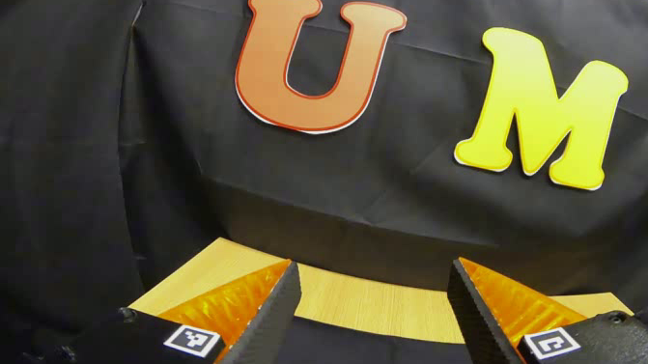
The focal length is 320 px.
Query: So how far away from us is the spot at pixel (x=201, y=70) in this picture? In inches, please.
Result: 26.2 inches
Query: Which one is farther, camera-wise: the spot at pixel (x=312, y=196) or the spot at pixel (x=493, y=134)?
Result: The spot at pixel (x=312, y=196)
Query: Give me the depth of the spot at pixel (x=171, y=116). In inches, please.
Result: 28.2 inches
